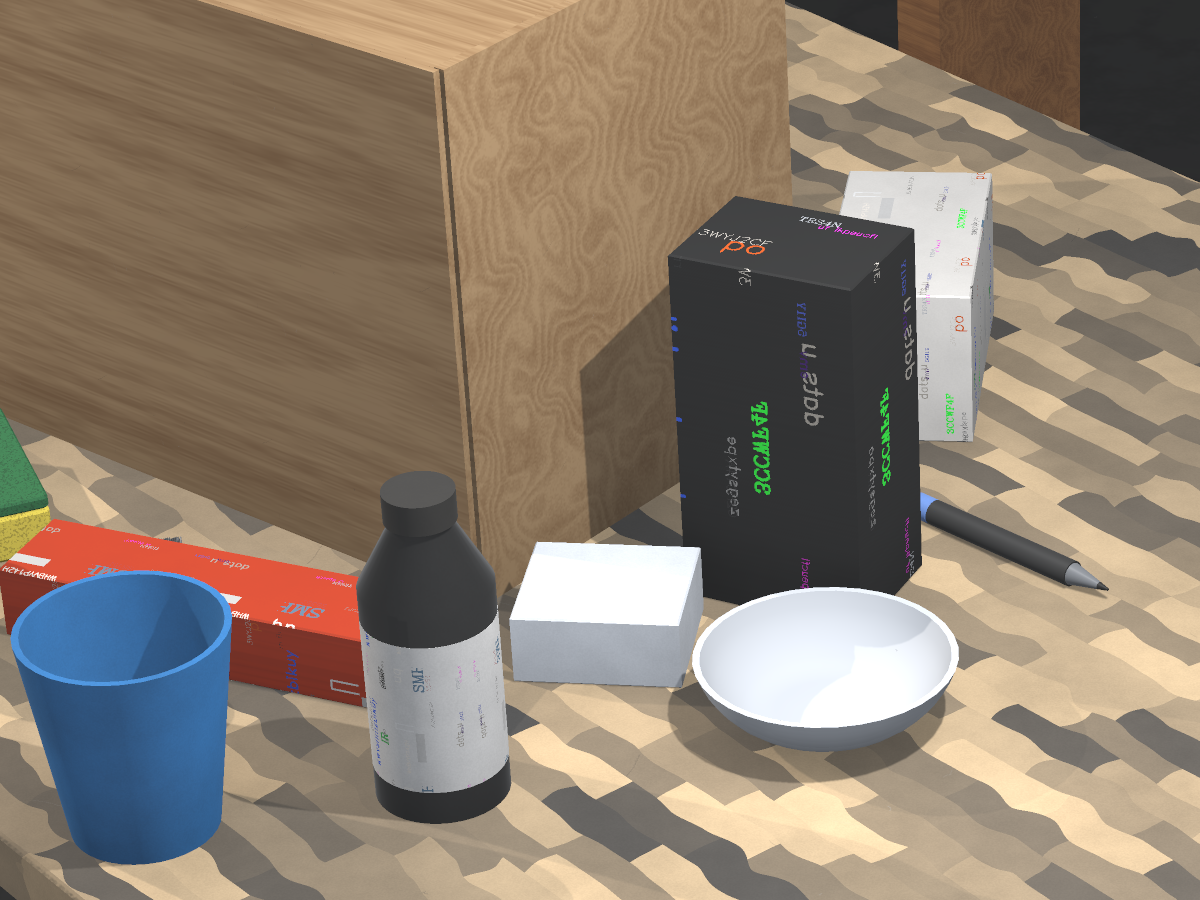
Next, the distance between the bowl at pixel x=825, y=666 and the marker at pixel x=1006, y=544. Give it in centimetres.
Answer:
12
Next, the distance between the cup at pixel x=134, y=732 and the bottle at pixel x=432, y=659. Give it in centimetres.
Answer:
12
Next, the distance between the point at x=353, y=7 and the point at x=791, y=20. Give it in centimetres.
Answer:
64
Next, the distance between the point at x=206, y=618 and the point at x=755, y=525. Give it in centimetres.
Answer:
26
Next, the distance between the point at x=921, y=232 and the point at x=422, y=84. Give it in centimetres.
Answer:
33
